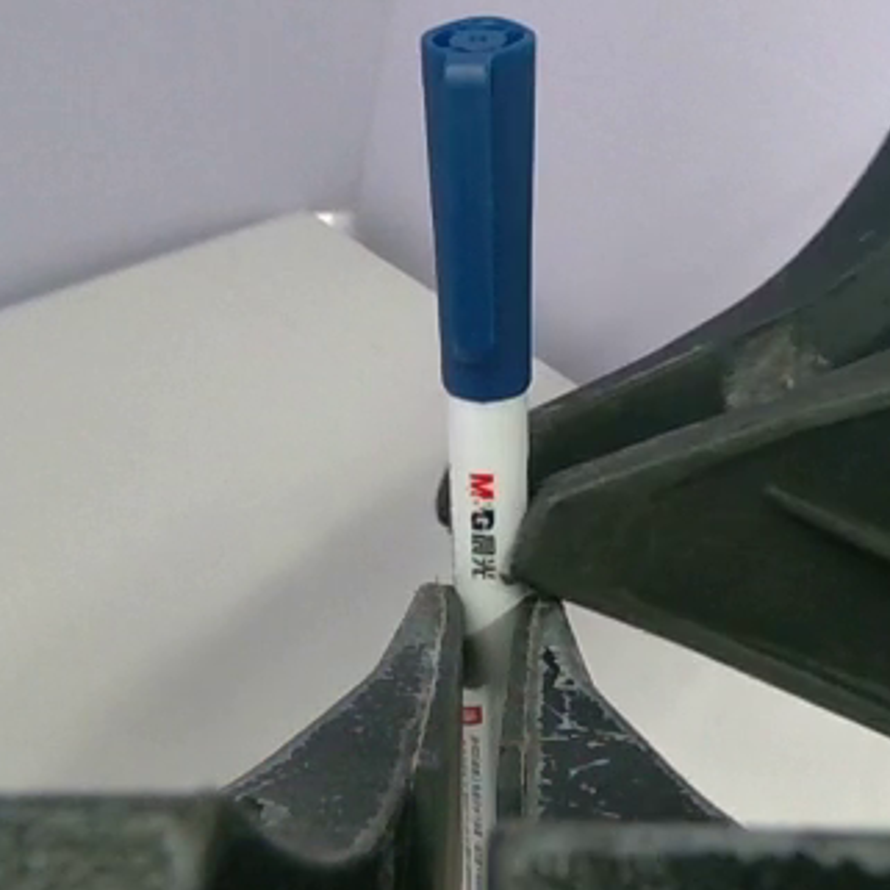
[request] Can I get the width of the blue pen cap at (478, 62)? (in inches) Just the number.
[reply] 0.4
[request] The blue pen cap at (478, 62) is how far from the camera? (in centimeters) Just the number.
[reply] 10.7
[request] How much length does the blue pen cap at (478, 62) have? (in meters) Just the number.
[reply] 0.041
